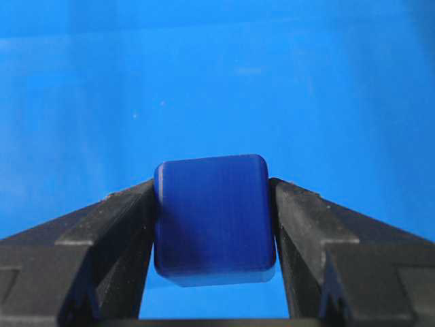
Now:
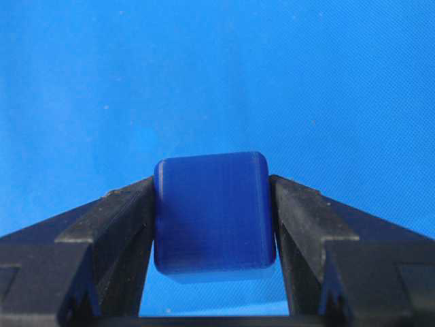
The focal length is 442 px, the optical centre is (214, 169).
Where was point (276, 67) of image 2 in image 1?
[240, 145]
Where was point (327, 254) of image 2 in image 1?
on the gripper
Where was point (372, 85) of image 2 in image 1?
[293, 152]
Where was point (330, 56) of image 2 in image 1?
[269, 138]
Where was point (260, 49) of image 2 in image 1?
[231, 136]
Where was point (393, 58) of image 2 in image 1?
[302, 138]
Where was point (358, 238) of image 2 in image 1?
on the gripper
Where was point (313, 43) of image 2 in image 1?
[259, 132]
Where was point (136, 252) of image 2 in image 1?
on the gripper
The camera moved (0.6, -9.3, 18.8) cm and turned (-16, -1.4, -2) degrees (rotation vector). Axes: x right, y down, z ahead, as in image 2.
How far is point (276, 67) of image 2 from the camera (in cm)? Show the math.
Match in image 1: (240, 145)
Lens distortion: small
With the camera's turn undone = (240, 145) rotated by (16, 1.4, 2) degrees = (256, 17)
Parallax in y = 17 − 67 = -50 px
Pixels from centre = 17 − 169 = -152 px
Depth = (focal length × move down − pixels from centre × move ahead) / parallax = (442 × (-9.3) − (-152) × 18.8) / (-50) = (-4110.6 − (-2857.6)) / (-50) = -1253 / (-50) = 25.1 cm
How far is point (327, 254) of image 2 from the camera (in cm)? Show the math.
Match in image 1: it moves with the camera, so can't triangulate
Estimated depth ≈ 9.0 cm
